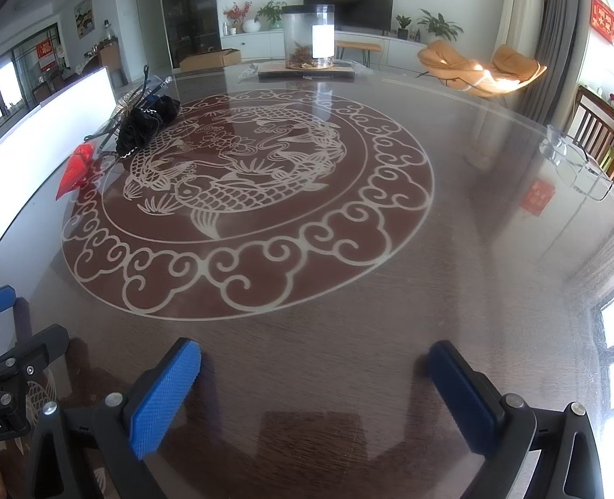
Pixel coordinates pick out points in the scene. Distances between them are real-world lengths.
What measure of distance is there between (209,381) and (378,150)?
21.1cm

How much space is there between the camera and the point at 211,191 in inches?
7.19

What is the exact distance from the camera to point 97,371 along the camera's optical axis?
0.100m

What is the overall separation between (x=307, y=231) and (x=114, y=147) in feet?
0.942

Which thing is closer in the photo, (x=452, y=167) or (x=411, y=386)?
(x=411, y=386)

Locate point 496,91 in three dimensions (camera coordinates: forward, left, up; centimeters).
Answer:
(122.6, -124.4, 107.5)

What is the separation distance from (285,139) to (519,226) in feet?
0.692

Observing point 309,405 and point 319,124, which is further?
point 319,124

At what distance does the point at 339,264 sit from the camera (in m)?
0.141

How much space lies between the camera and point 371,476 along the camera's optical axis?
0.076 metres

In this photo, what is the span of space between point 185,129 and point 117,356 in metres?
0.244

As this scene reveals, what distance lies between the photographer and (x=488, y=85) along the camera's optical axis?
1187 mm

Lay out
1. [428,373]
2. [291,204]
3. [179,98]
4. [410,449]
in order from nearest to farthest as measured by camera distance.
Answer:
[410,449], [428,373], [291,204], [179,98]

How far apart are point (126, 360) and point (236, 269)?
0.078m

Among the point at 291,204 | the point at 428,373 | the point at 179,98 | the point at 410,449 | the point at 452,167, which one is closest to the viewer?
the point at 410,449

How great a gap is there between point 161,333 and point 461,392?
0.442 feet

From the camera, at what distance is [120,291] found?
131mm

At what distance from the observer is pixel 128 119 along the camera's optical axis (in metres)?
0.206

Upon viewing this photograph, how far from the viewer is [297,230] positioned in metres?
0.157

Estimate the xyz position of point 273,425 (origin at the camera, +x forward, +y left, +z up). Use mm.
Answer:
(92, 14, -71)

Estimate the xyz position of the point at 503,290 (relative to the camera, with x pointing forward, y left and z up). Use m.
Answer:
(0.128, -0.117, -0.023)

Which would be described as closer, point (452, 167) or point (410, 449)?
point (410, 449)

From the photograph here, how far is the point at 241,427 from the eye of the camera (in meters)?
0.091
